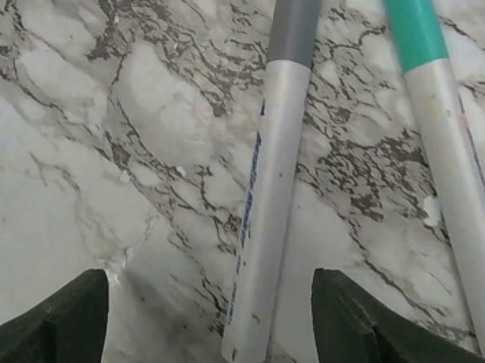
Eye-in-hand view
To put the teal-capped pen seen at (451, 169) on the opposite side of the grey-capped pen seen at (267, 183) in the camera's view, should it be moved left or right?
Left
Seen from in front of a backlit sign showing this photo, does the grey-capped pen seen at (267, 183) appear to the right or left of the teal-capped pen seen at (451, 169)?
Left
